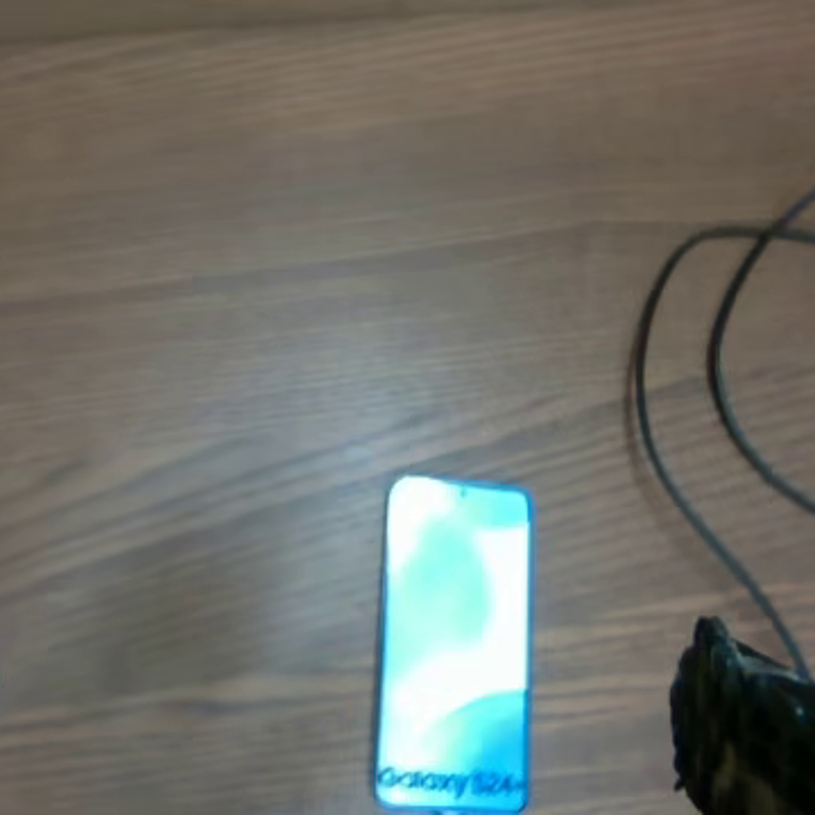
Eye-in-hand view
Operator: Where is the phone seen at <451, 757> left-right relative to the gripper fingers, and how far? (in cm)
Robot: Right: 5.5 cm
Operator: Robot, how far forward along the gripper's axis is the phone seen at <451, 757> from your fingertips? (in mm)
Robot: 174 mm
